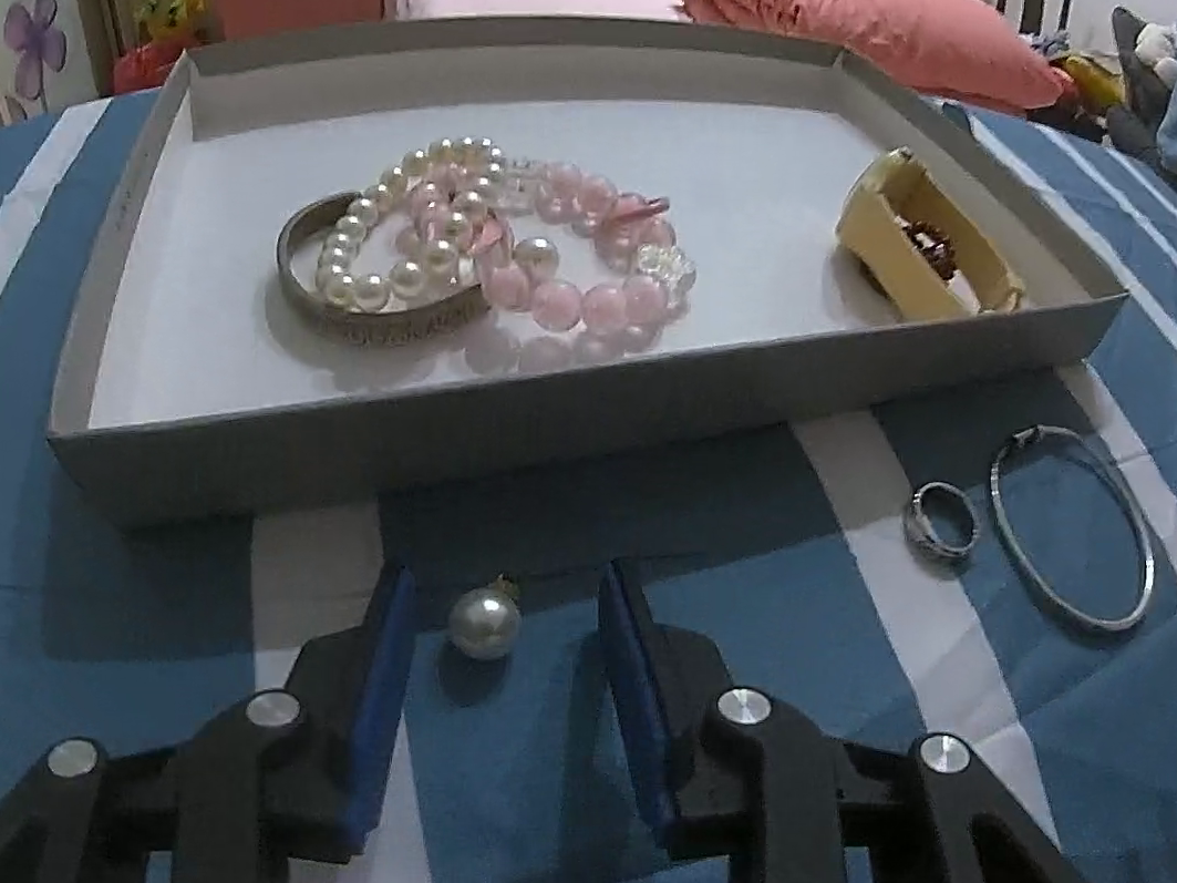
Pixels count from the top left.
the shallow grey cardboard tray at <336, 449> depth (from camera) = 125mm.
grip width for the silver ball pendant at <484, 619> = 14mm.
point-to-point distance the shallow grey cardboard tray at <336, 449>–the silver ball pendant at <484, 619> = 42mm.
